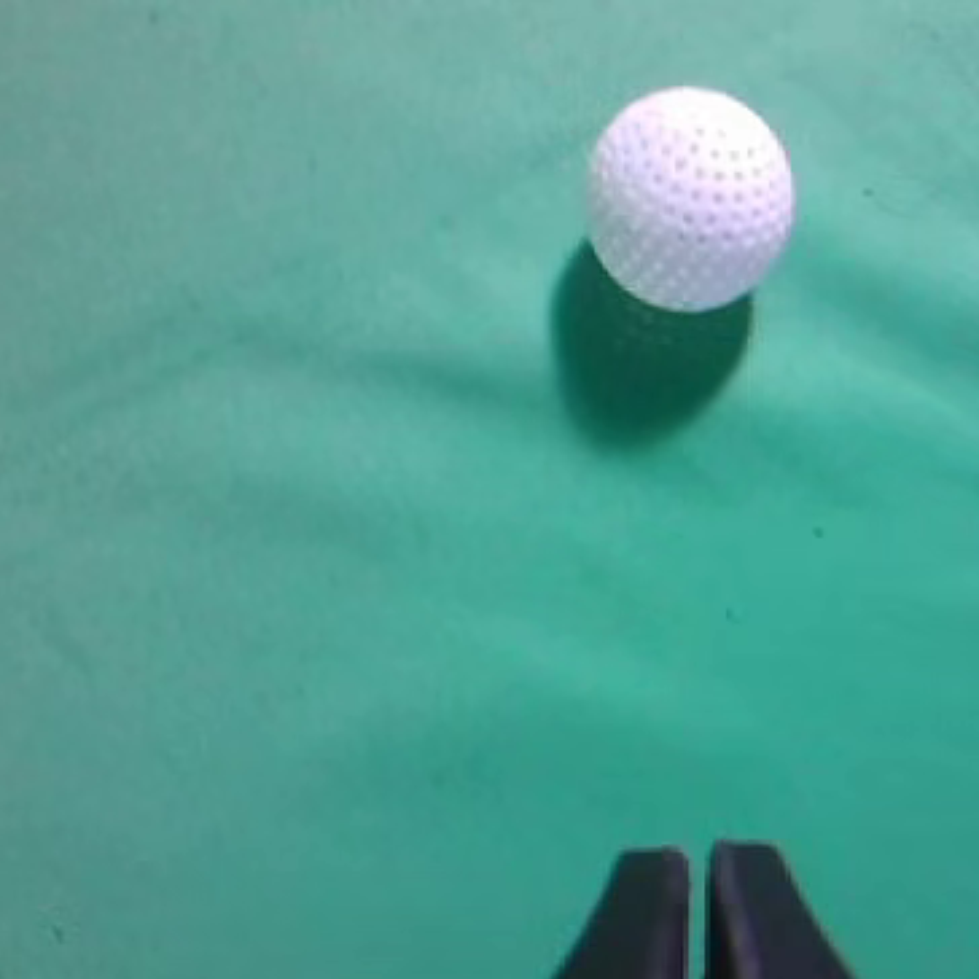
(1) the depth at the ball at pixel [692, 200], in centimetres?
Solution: 23.8 centimetres or so.
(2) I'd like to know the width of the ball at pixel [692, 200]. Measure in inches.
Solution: Looks like 1.5 inches.
